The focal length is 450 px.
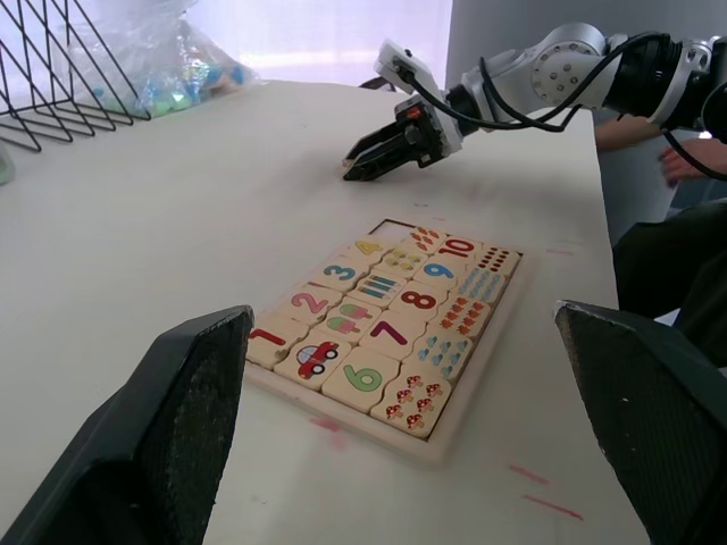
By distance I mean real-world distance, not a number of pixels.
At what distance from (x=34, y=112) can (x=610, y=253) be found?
0.748 meters

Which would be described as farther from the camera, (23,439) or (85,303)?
(85,303)

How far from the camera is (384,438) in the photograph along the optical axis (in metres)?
0.195

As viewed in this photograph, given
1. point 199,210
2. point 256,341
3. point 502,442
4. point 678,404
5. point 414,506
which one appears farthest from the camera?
point 199,210

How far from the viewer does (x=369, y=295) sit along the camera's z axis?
0.917 ft

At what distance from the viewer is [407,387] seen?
0.217 meters

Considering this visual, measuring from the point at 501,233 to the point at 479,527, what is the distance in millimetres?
243

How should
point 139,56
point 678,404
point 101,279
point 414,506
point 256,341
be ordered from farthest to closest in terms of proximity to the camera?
point 139,56 > point 101,279 > point 256,341 > point 414,506 > point 678,404

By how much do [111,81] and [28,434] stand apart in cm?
59.1

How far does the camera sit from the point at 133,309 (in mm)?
266

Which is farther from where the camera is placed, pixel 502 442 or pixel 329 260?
pixel 329 260

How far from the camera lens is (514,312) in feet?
0.897

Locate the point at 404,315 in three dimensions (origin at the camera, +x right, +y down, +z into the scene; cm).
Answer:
(2.5, 2.6, 26.3)

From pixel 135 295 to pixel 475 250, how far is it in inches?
9.12

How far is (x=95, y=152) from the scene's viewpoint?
499mm

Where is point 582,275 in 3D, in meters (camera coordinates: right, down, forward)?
(0.153, 0.003, 0.311)

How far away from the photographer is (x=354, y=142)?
1.793ft

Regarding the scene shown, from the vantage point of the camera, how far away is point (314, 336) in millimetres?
246

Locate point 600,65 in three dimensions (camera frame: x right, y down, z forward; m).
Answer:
(0.185, -0.160, 0.345)

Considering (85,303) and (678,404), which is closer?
(678,404)

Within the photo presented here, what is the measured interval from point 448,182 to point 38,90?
0.623m

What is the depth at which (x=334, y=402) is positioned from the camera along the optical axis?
211 mm

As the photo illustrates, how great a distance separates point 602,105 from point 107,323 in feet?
1.350
